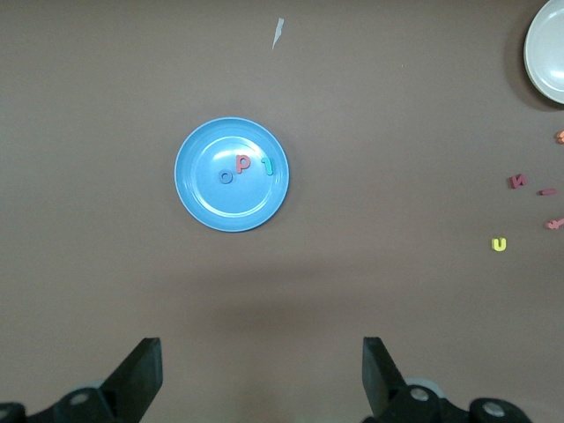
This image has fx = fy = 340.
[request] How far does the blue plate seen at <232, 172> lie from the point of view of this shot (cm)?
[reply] 60.9
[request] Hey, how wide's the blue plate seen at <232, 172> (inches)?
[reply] 7.8
